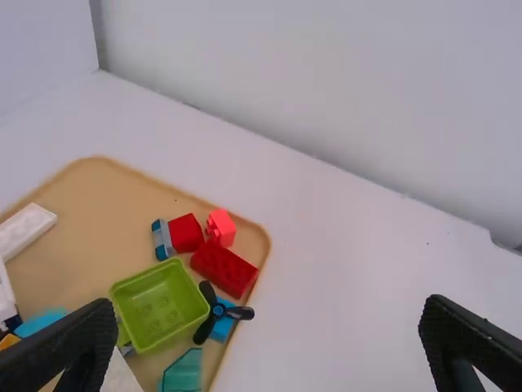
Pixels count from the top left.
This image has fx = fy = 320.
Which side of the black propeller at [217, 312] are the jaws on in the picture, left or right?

Right.

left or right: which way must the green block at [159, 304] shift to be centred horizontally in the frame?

Right.

